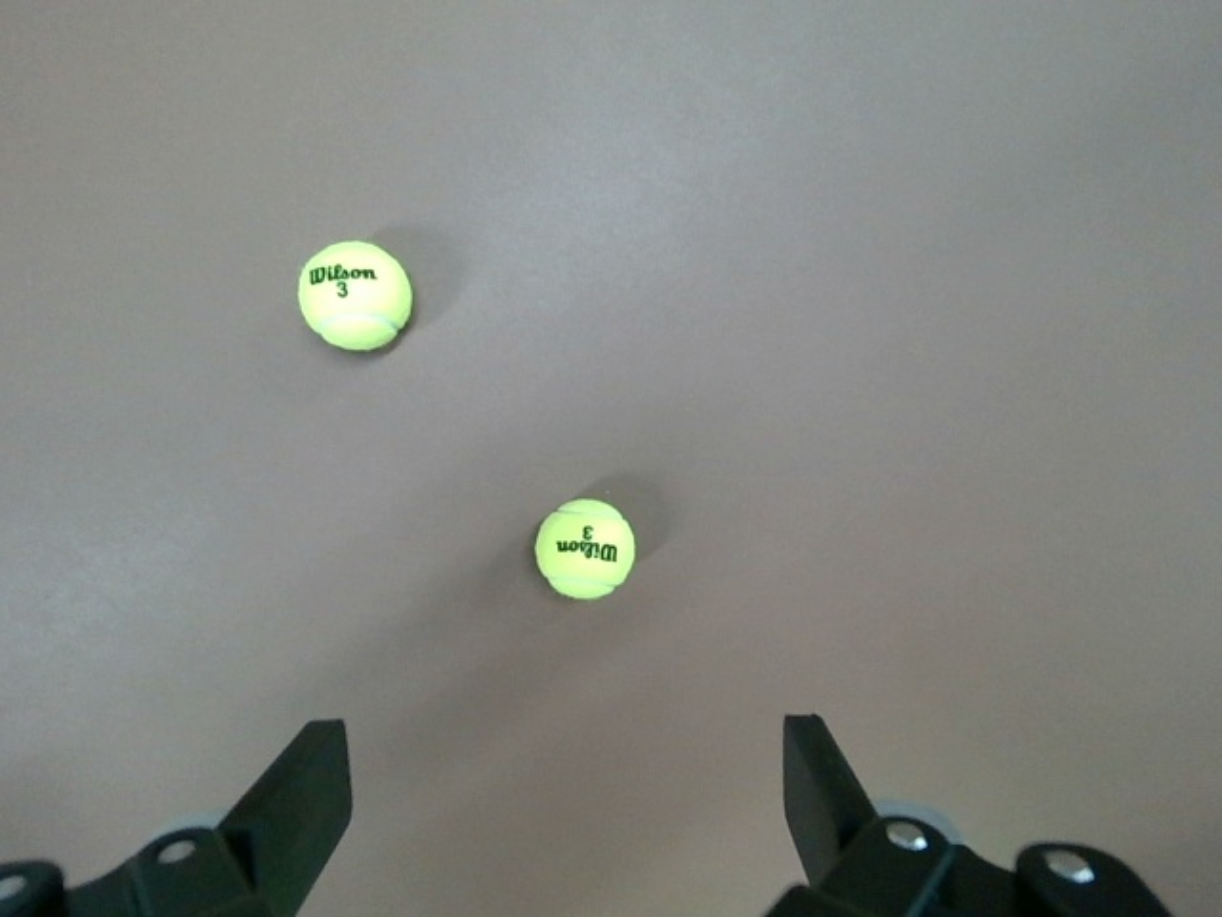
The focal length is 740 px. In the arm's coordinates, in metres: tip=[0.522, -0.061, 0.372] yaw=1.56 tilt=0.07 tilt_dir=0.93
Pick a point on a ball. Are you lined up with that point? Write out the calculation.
Ball: pixel (354, 291)
Where the gripper would land: (566, 462)
Gap right in the picture: about -0.126 m
Gap up in the picture: about 0.119 m
Picture right, in the arm's axes = (cos(yaw), sin(yaw)) = (cos(1.56), sin(1.56)) = (0.011, 1.000)
Picture up, in the arm's axes = (-sin(yaw), cos(yaw)) = (-1.000, 0.011)
Move = gap right * picture right + gap up * picture up = -0.126 * (0.011, 1.000) + 0.119 * (-1.000, 0.011) = (-0.120, -0.125) m
New position = tip + move = (0.522, -0.061) + (-0.120, -0.125) = (0.402, -0.186) m
Distance to move = sqrt((-0.120)^2 + (-0.125)^2) = 0.173 m
Lined up (within 0.02 m)? 0.173 >= 0.02, so no
